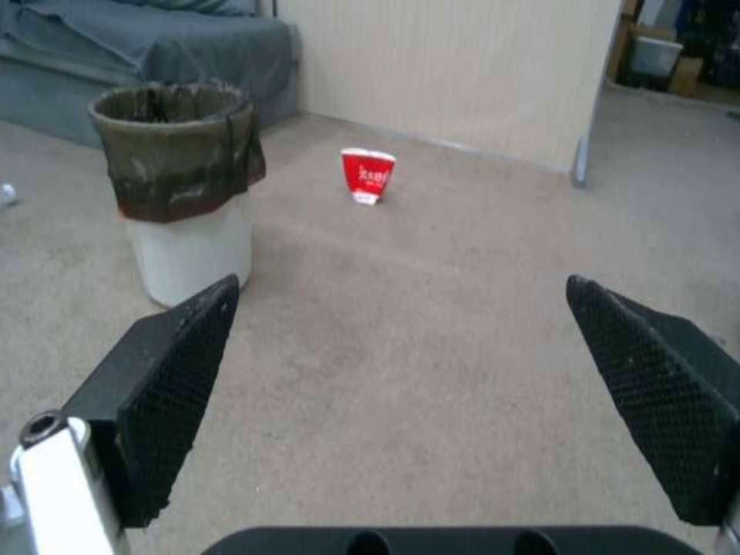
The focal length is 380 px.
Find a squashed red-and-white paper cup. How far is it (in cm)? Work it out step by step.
Pixel: (368, 168)
Edge pixels: (344, 173), (387, 180)
Apparent size = sqrt((387 - 344)^2 + (180 - 173)^2) = 44 px
Physical size ≈ 12.4 cm
Distance from the camera = focal length * physical size / apparent size = 380 * 12.4 / 44 = 107.1 cm
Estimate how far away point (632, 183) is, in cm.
138.5
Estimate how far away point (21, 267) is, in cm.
67.1
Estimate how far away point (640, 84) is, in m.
3.525
